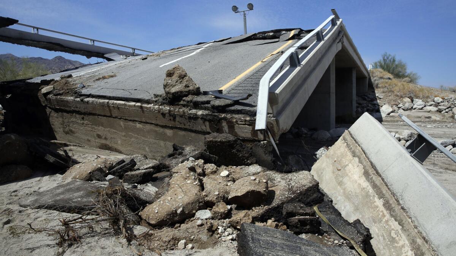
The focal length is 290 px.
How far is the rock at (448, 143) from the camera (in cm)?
800.8
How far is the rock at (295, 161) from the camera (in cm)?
574.2
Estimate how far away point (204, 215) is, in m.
3.21
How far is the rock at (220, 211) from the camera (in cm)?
321.7
